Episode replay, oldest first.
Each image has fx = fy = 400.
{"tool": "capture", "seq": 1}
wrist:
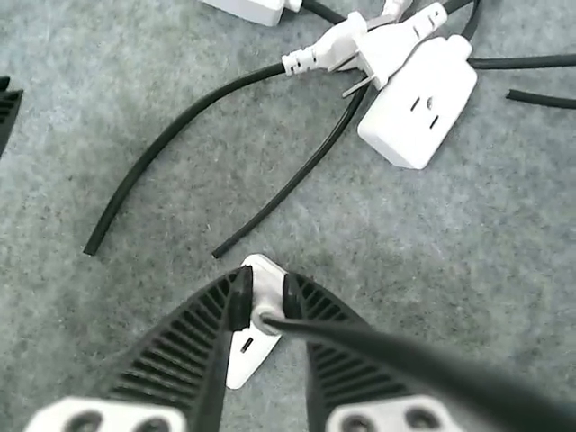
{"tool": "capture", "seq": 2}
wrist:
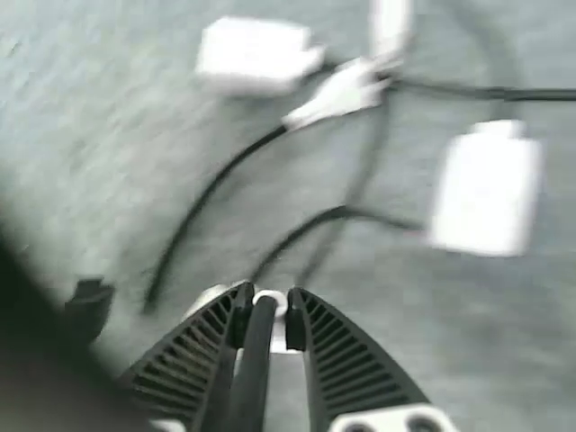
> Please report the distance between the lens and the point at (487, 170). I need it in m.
The point at (487, 170) lies at roughly 0.17 meters from the camera.
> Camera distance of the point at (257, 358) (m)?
Along the camera's viewing axis, the point at (257, 358) is 0.09 meters out.
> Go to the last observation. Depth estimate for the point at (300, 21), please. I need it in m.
The point at (300, 21) appears at a camera distance of 0.23 meters.
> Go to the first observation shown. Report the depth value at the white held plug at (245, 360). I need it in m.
From the lens, the white held plug at (245, 360) is about 0.17 meters away.
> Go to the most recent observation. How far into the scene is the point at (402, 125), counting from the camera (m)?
The distance between the camera and the point at (402, 125) comes out to 0.20 meters.
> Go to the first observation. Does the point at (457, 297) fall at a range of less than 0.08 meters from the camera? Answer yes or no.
no
